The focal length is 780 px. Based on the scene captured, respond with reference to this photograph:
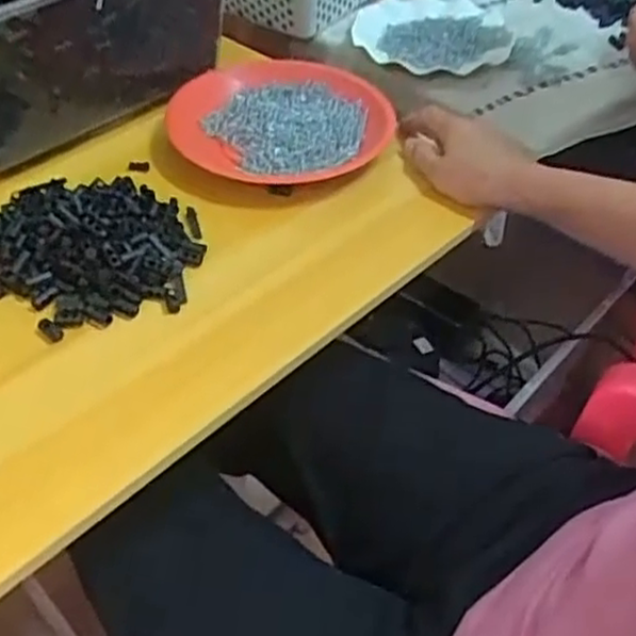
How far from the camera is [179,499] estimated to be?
577 millimetres

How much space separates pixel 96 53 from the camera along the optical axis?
2.142 feet

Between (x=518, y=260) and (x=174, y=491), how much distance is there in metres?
0.422

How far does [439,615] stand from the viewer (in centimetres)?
52.6

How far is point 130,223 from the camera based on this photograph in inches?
22.75

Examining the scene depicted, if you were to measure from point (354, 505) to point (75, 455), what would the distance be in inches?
8.48

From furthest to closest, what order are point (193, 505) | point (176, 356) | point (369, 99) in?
point (369, 99) > point (193, 505) > point (176, 356)

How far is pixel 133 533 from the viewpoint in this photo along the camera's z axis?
21.97 inches

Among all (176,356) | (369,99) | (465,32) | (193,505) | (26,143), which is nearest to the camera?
(176,356)

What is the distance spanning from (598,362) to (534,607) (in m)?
0.504

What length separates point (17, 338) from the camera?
53.2 centimetres

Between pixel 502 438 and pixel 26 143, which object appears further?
pixel 26 143

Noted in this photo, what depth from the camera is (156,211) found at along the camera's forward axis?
0.604 metres

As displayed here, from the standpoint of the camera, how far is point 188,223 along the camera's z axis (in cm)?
60.9

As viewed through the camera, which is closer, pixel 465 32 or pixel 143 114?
pixel 143 114

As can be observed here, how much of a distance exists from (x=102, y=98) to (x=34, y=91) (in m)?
0.064

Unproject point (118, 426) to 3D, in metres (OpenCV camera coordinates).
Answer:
(-0.122, 0.066, 0.483)

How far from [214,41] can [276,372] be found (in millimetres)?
374

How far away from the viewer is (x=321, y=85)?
2.371 ft

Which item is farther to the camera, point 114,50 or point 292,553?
point 114,50

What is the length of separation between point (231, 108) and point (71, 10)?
16.5 cm

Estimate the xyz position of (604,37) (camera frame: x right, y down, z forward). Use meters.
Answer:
(0.335, -0.328, 0.888)

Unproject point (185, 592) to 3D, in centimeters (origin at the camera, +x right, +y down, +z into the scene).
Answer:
(-9.0, 18.8, 54.2)
